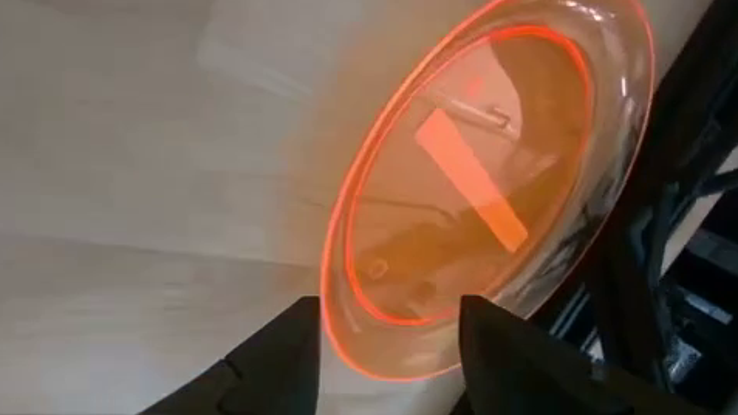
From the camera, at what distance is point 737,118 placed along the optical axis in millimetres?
255

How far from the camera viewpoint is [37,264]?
0.122 m

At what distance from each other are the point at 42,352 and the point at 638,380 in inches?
5.77

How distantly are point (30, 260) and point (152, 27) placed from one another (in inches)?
2.59

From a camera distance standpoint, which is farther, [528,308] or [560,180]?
[528,308]

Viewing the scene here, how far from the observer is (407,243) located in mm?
206

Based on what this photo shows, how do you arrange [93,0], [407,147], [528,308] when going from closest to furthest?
1. [93,0]
2. [407,147]
3. [528,308]

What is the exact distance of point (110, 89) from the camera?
0.113 metres

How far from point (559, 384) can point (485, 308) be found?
32mm

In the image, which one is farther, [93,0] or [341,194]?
[341,194]

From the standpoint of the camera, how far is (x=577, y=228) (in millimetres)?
259

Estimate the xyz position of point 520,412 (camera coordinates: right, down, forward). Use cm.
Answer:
(2.3, 3.2, 7.8)

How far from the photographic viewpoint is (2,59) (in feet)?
0.322

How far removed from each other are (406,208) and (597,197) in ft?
0.379

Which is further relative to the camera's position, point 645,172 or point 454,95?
point 645,172

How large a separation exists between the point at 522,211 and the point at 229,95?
0.514 ft

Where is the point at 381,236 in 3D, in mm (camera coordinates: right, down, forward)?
(4, 11, 195)

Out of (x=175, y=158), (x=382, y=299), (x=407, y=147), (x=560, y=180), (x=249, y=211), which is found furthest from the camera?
(x=560, y=180)

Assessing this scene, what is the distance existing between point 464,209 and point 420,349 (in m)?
0.076

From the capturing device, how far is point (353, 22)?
0.142 metres

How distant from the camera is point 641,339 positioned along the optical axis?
25.5 centimetres

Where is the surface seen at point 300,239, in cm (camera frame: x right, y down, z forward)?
(-2.4, 1.1, 17.2)

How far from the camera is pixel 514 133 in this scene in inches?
8.25
